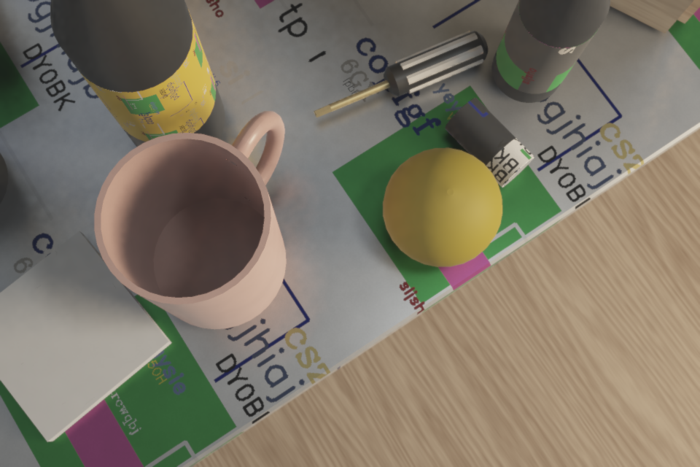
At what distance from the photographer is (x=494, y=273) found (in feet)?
4.586

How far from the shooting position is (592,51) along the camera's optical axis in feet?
1.690

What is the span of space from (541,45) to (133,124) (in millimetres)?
220

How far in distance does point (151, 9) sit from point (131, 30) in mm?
12

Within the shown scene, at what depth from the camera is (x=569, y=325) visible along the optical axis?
4.530ft

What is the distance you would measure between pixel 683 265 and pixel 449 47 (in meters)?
1.063

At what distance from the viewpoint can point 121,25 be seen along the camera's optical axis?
33.9 cm

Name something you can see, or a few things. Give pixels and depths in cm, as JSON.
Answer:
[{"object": "tile", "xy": [71, 336], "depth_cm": 46.3}, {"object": "mug", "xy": [196, 224], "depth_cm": 48.3}]

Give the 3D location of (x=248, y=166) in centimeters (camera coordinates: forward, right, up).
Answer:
(37.8, -4.7, 3.1)

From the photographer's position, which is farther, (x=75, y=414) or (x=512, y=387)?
(x=512, y=387)

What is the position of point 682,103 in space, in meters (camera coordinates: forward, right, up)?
(0.509, 0.208, 0.081)

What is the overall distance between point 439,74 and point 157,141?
193 millimetres

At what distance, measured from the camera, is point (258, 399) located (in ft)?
1.529

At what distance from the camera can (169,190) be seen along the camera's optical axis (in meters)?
0.444

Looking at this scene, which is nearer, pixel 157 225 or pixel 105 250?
pixel 105 250

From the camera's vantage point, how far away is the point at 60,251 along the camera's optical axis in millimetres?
473

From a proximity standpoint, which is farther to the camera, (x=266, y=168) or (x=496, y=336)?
(x=496, y=336)

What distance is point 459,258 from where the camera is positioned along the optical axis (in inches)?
17.40
